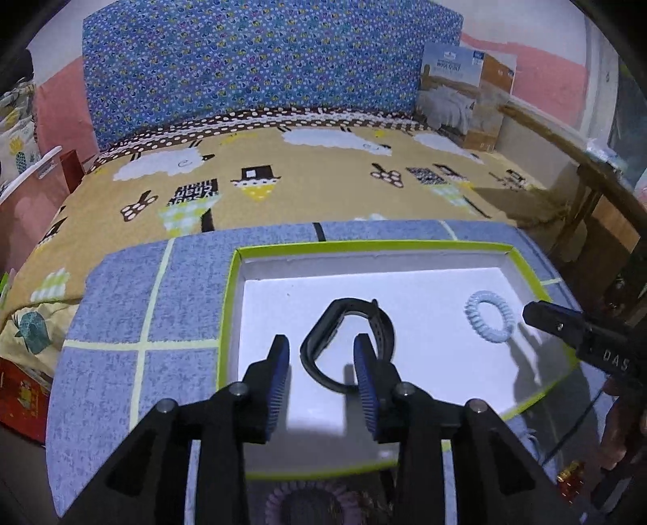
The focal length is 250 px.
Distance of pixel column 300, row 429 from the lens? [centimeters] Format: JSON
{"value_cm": 12.5}
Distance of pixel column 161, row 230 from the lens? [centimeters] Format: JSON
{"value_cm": 33.2}
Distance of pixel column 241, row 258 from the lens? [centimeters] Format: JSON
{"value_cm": 18.3}
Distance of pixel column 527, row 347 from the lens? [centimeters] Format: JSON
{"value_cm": 16.5}
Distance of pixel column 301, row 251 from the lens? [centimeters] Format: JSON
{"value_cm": 18.9}
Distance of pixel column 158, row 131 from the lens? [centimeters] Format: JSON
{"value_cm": 78.6}
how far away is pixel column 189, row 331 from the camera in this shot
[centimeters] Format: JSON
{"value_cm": 16.4}
